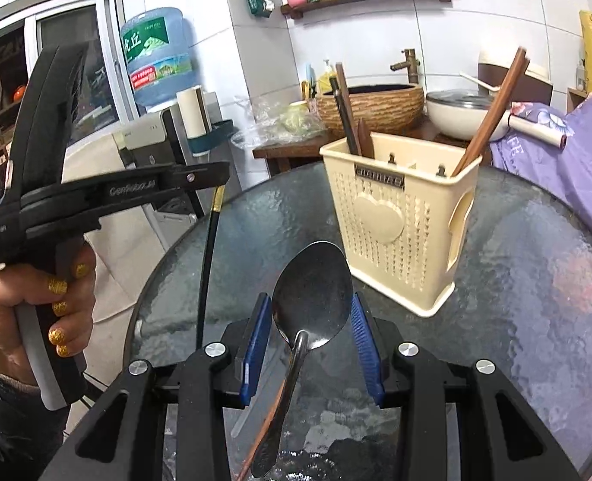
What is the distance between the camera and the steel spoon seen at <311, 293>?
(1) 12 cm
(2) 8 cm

(1)

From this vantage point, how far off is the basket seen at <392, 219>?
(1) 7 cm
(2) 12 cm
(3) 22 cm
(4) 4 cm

(3)

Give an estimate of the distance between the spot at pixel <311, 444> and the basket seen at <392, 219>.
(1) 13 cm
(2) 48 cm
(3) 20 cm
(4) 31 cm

(3)

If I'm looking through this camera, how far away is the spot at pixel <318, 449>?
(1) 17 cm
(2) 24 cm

(1)

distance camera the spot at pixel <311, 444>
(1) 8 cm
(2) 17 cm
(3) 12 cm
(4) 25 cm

(2)

